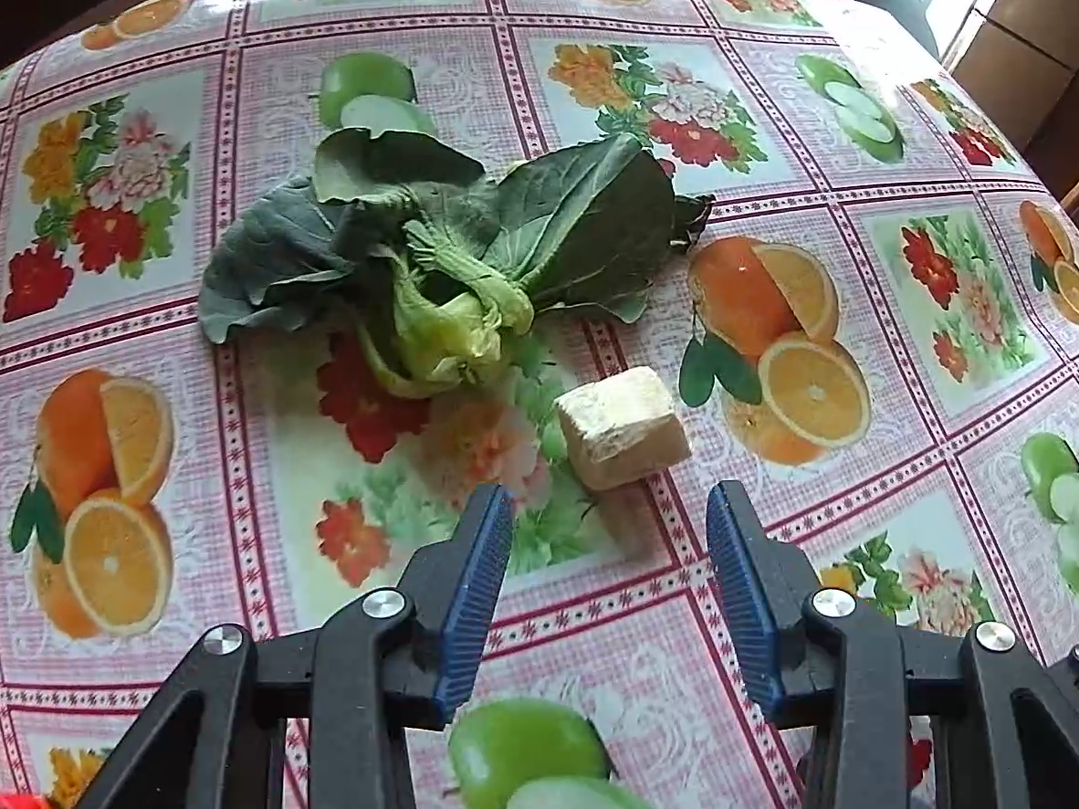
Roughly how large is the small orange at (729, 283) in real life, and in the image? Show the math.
Actual size ≈ 4.6 cm
Endpoints: (707, 244), (765, 348)
Size in the image = √((765 − 707)² + (348 − 244)²) = 119 px
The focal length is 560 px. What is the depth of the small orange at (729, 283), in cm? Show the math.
Depth = focal length × actual size ÷ size in the image = 560 × 4.6 ÷ 119 = 21.6 cm
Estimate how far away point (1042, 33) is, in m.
0.904
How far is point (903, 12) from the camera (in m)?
1.103
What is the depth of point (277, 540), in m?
0.133
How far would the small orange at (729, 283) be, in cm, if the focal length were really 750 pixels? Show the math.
Depth = focal length × actual size ÷ size in the image = 750 × 4.6 ÷ 119 = 29.0 cm
